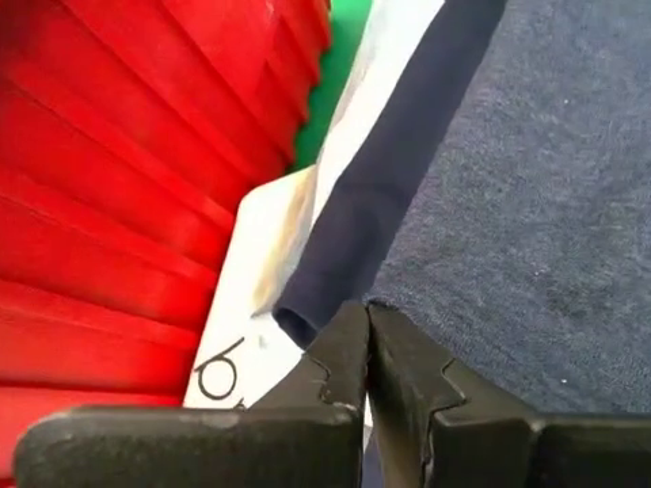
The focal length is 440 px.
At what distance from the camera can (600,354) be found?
0.398 feet

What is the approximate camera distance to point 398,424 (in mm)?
75

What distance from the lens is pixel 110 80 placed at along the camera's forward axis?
151 mm

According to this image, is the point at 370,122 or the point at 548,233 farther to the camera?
the point at 370,122

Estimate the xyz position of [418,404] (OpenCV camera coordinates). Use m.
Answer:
(0.013, 0.023, 0.064)

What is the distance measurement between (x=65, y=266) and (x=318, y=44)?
22.4 cm

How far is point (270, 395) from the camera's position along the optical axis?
2.47 inches

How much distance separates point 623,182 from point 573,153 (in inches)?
0.66

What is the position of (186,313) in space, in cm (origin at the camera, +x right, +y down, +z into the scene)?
(-6.6, 3.3, 20.6)

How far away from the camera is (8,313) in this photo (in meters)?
0.130

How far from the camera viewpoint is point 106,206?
158 millimetres

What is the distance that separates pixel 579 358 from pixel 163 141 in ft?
0.544

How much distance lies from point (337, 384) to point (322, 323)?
0.088 meters

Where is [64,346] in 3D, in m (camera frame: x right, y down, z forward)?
(-0.091, 0.036, 0.150)

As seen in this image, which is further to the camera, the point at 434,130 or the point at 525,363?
the point at 434,130

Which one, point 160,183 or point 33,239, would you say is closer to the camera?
point 33,239

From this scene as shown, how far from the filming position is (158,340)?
0.191 metres

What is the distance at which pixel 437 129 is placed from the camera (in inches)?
6.80

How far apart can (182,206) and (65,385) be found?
0.085 meters

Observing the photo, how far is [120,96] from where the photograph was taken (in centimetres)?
15.6

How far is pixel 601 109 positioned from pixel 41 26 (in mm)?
176
